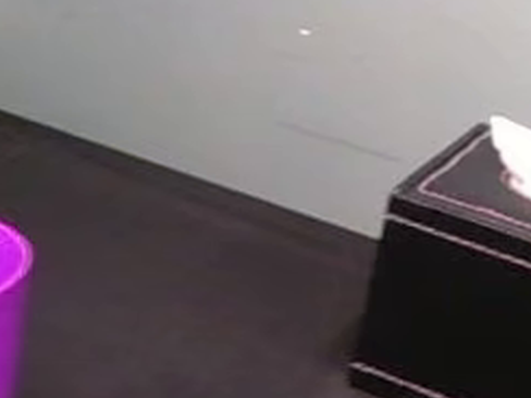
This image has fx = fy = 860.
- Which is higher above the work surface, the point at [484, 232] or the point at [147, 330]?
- the point at [484, 232]
